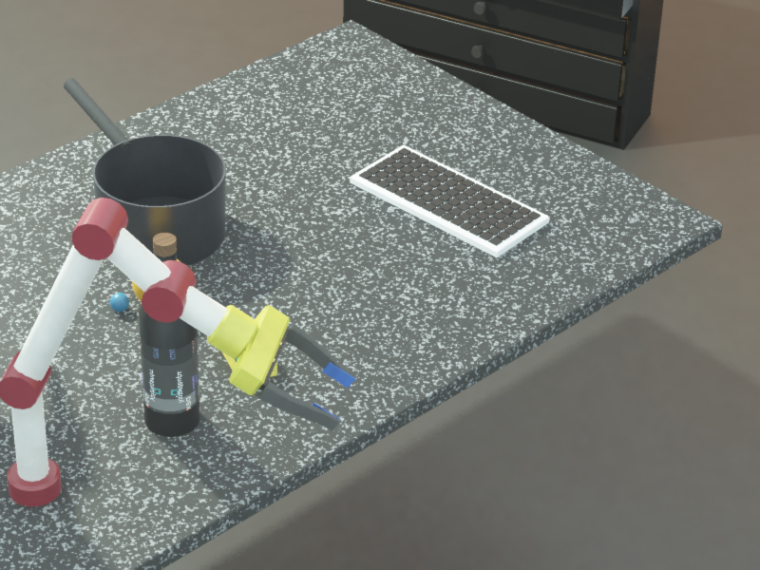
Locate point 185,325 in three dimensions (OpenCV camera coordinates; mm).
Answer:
(-255, 53, 2831)

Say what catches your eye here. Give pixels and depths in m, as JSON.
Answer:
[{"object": "ball", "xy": [119, 302], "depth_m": 3.135}, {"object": "bottle", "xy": [169, 365], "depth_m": 2.857}]

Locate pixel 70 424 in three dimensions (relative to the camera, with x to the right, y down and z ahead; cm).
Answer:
(-42.2, 19.0, 294.7)

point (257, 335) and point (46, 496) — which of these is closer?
point (257, 335)

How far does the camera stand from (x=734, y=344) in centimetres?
414.2

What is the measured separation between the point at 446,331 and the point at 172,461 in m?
0.478

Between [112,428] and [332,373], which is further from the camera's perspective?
[112,428]

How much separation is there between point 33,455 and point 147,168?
0.714 metres

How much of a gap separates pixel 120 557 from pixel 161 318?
0.347 metres

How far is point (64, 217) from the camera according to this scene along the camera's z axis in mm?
3347

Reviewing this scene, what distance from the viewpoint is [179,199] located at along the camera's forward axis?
11.108ft

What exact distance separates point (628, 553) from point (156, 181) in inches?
40.54

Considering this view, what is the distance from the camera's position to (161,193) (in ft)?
11.118

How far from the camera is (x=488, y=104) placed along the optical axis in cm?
364.6

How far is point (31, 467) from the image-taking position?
2785 mm

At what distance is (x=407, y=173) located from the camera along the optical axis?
3.441 meters

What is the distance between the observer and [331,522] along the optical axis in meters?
3.709

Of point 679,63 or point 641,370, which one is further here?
point 679,63
